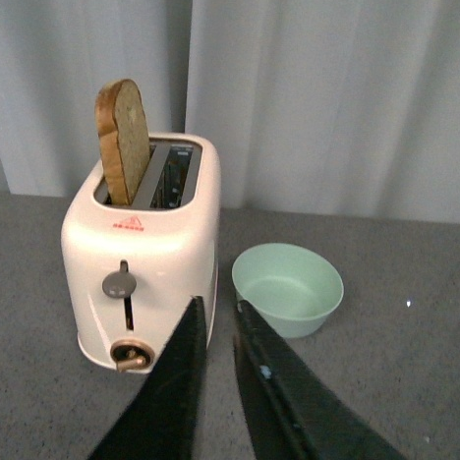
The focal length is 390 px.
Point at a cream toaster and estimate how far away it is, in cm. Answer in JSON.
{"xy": [138, 258], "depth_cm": 28.7}
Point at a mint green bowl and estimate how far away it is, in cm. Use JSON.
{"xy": [293, 287], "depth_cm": 48.3}
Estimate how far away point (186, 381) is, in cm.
6.9
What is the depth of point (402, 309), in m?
0.459
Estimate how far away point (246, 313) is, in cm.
9.2
